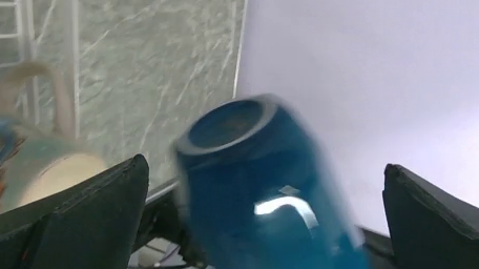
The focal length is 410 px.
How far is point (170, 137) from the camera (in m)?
0.690
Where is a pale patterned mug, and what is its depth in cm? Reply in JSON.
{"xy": [5, 164], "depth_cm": 25.1}
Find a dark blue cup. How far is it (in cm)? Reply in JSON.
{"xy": [269, 222], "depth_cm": 18.6}
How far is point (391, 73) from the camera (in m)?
0.784
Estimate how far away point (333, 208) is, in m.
0.204
